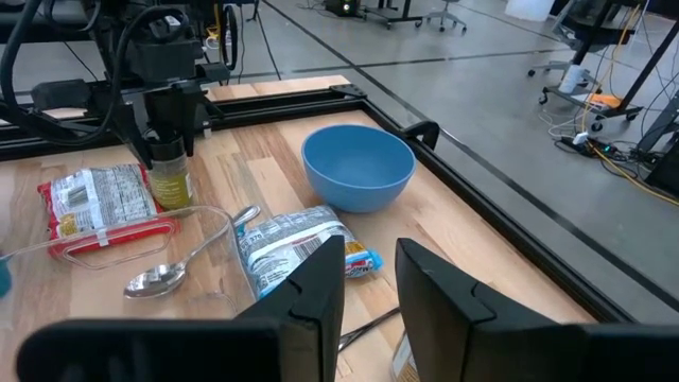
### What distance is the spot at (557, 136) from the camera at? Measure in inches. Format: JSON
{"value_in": 108.7}

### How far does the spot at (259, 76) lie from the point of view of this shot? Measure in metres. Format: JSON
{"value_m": 3.067}

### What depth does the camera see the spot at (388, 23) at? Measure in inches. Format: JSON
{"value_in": 194.5}

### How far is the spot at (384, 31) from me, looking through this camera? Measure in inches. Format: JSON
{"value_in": 183.7}

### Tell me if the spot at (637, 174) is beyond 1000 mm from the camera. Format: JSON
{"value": true}

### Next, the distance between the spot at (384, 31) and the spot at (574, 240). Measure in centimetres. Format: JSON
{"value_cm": 379.4}

